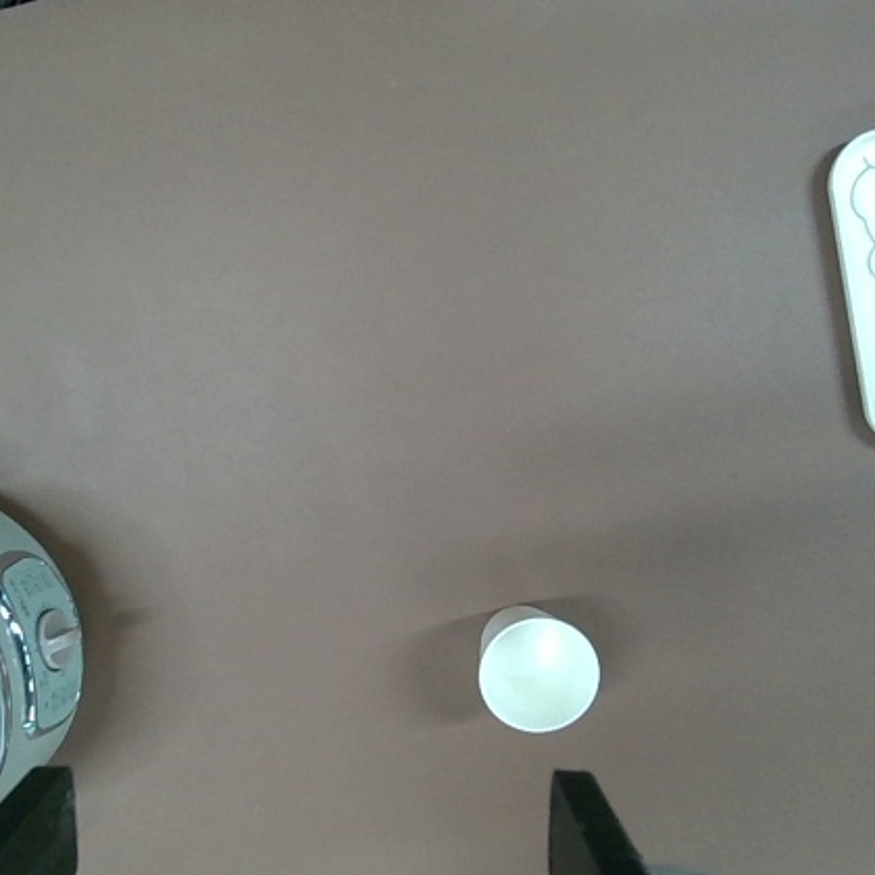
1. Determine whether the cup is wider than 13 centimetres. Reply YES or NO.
NO
